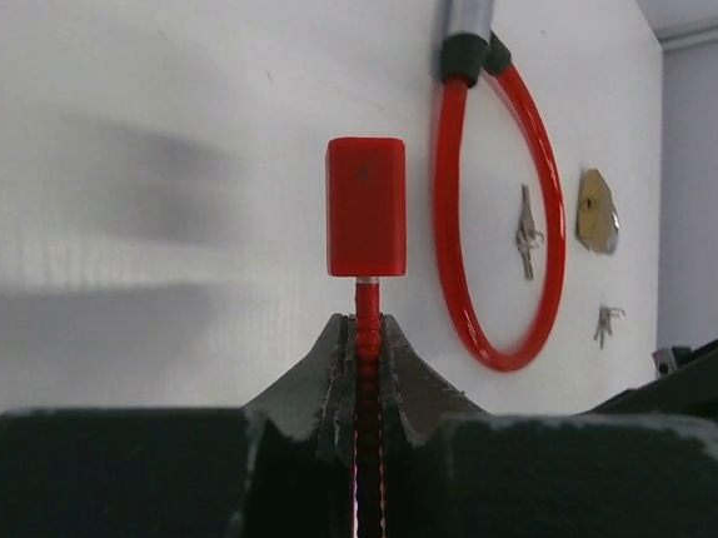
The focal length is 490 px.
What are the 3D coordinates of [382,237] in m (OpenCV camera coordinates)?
(0.005, -0.007, 0.107)

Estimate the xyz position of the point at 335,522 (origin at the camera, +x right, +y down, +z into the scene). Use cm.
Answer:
(-0.3, 3.3, 6.5)

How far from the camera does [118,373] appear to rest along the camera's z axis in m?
0.144

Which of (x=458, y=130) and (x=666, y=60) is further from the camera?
(x=666, y=60)

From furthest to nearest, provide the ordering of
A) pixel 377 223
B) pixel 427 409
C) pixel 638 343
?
pixel 638 343
pixel 377 223
pixel 427 409

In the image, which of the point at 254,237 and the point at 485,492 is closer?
the point at 485,492

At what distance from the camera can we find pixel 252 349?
0.179m

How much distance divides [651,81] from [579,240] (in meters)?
0.367

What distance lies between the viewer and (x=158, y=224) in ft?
0.500

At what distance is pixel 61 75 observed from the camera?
131 millimetres

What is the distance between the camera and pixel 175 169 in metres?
0.156

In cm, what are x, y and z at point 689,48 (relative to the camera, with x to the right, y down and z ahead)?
(50.4, -33.6, 72.7)

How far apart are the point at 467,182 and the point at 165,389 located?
206 mm

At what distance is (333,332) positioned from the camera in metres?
0.123

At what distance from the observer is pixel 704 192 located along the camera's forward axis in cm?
71.4

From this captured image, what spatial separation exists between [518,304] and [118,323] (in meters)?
0.276

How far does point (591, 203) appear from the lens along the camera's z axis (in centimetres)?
44.1

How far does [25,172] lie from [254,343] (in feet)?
0.292

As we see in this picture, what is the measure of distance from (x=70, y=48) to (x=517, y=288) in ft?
0.979

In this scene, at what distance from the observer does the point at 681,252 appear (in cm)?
73.2

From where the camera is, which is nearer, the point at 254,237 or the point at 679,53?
the point at 254,237

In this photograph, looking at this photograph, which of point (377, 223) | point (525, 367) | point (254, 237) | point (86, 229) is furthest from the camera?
point (525, 367)

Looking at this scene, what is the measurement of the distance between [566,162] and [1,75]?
1.315 ft
